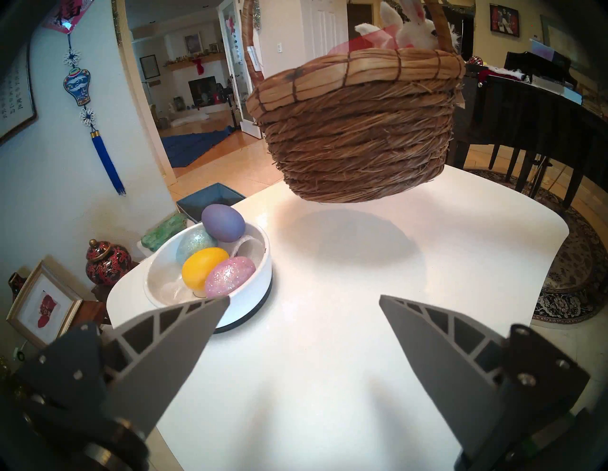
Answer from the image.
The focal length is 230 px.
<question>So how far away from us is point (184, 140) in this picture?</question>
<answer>around 3.92 m</answer>
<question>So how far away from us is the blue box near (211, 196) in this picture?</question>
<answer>around 1.59 m</answer>
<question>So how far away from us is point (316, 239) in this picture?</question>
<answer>around 0.33 m</answer>
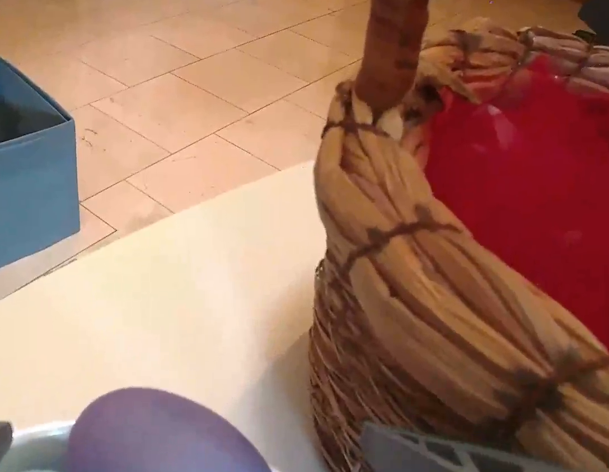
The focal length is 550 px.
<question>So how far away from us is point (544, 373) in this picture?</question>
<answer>around 0.09 m</answer>
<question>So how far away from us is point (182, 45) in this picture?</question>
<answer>around 2.30 m</answer>
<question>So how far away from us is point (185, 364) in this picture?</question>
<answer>around 0.21 m</answer>
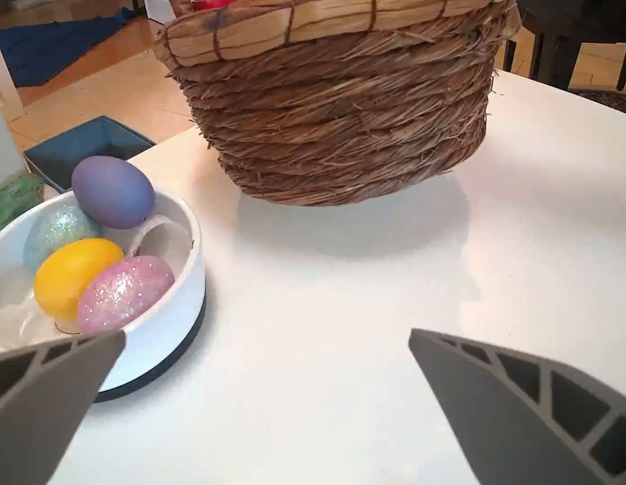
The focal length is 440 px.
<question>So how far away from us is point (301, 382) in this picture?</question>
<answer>around 0.23 m</answer>
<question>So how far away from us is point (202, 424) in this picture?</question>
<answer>around 0.22 m</answer>
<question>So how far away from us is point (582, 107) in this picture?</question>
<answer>around 0.45 m</answer>
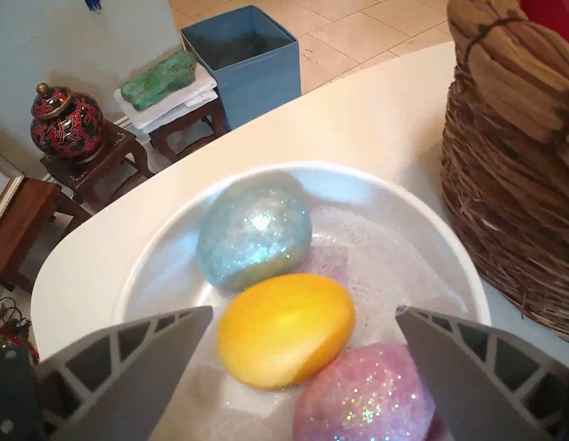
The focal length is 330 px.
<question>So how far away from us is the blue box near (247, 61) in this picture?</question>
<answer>around 1.05 m</answer>
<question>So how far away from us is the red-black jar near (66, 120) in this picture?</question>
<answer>around 0.84 m</answer>
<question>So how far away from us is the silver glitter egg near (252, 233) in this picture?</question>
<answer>around 0.13 m</answer>
